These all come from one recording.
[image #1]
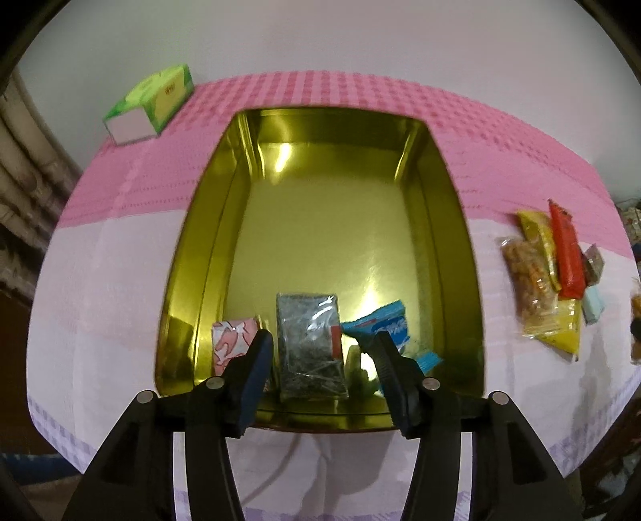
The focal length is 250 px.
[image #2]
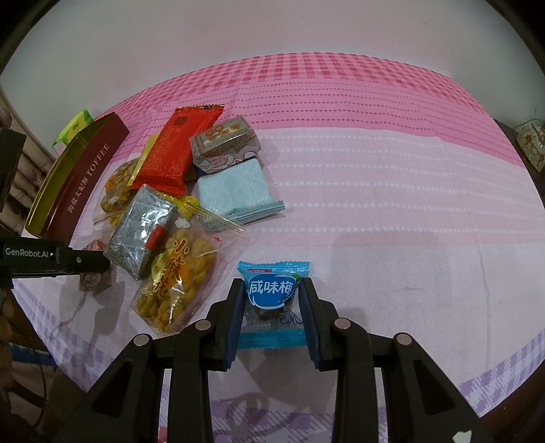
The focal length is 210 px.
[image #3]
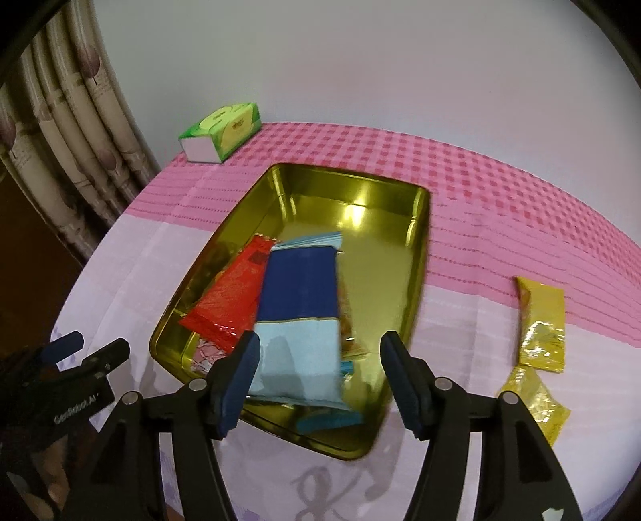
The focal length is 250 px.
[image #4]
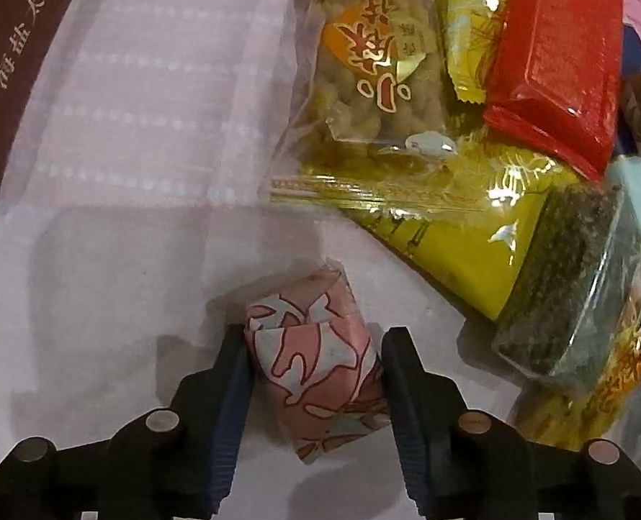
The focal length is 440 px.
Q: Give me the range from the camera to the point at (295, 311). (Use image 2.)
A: 10.8 centimetres
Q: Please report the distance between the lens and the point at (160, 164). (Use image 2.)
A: 16.3 centimetres
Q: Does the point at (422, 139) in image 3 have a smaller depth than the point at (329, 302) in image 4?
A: no
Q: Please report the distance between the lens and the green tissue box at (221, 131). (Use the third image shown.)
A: 33.0 centimetres
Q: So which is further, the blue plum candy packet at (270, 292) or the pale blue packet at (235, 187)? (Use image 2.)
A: the pale blue packet
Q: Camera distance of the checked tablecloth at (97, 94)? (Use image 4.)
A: 12.1 centimetres
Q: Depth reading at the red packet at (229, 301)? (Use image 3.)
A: 17.0 centimetres
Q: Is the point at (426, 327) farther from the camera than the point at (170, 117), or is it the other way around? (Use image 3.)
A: the point at (170, 117)
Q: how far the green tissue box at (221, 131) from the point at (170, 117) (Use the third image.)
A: 35.6 centimetres
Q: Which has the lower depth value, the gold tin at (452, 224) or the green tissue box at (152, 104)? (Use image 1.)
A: the gold tin
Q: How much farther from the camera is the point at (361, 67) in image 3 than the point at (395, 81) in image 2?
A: 6.2 centimetres
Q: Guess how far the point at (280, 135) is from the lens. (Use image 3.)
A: 39.6 centimetres
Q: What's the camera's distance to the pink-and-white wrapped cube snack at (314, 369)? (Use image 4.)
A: 10.8 centimetres
